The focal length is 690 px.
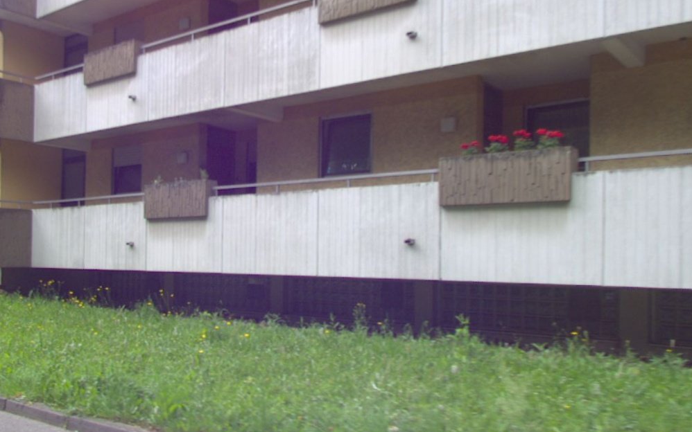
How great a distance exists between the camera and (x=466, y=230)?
29.6ft

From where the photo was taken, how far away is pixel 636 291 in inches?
370

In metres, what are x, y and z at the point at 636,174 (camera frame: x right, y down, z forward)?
(3.06, -0.41, 8.05)

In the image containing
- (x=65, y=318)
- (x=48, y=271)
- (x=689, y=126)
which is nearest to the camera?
(x=689, y=126)

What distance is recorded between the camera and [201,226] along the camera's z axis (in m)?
11.5

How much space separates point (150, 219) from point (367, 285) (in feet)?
13.3

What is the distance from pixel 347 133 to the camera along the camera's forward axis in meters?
14.4

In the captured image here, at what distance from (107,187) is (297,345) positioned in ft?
28.7

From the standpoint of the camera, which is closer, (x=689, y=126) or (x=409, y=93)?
(x=689, y=126)

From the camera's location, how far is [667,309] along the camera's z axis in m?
9.40

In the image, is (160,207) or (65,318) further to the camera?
(160,207)

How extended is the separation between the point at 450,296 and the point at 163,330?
438cm

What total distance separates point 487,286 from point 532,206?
2.36 metres

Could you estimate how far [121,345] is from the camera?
8.07 m

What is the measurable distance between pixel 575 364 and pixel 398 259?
283 cm

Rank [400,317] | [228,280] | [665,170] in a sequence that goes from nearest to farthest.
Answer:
[665,170] < [400,317] < [228,280]

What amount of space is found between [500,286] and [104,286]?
936 cm

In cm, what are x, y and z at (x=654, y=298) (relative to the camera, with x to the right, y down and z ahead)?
(381, 102, 940)

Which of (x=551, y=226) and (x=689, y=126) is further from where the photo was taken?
(x=689, y=126)

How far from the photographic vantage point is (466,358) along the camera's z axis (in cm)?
738

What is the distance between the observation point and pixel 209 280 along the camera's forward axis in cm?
1360

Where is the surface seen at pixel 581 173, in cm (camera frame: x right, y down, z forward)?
(260, -45, 835)

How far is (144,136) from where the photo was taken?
14.7 m
